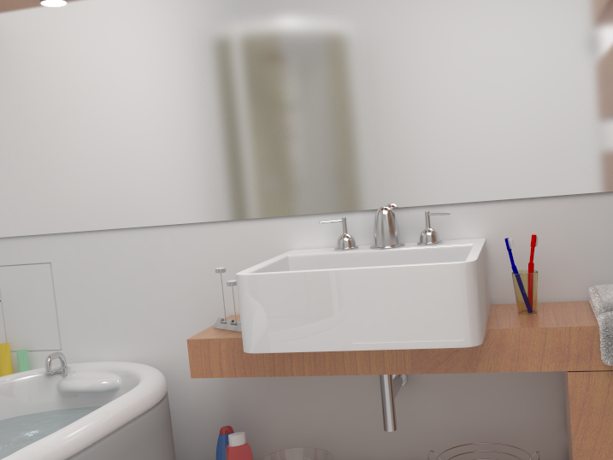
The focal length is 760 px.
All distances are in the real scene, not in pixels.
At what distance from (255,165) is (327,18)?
0.54 m

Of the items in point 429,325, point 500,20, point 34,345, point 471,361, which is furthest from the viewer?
point 34,345

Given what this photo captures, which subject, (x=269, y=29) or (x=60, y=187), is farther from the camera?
(x=60, y=187)

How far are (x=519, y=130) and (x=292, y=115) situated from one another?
736 mm

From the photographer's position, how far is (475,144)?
7.79 feet

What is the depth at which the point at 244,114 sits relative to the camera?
258cm

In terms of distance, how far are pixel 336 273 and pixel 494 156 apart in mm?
724

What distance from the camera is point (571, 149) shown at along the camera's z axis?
2295 millimetres

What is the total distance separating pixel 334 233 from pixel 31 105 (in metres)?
1.22

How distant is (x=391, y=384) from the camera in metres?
2.28

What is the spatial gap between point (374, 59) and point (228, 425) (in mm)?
1371

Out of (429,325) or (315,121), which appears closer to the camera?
(429,325)

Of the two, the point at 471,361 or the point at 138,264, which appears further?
the point at 138,264

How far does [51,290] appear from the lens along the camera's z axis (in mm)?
2863

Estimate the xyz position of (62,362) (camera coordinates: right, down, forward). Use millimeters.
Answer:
(-865, 473, 2722)

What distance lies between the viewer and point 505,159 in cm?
235

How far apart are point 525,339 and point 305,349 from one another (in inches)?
23.6

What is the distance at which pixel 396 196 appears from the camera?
96.9 inches

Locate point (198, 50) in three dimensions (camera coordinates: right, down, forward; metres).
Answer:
(-0.37, -0.61, 2.60)

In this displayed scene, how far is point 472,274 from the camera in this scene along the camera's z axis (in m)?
1.90

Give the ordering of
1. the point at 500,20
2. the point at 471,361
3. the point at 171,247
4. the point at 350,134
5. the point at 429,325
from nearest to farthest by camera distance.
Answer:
the point at 429,325
the point at 471,361
the point at 500,20
the point at 350,134
the point at 171,247

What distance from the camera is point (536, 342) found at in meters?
2.04

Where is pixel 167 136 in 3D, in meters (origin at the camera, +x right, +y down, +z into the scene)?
(-0.48, -0.33, 2.66)
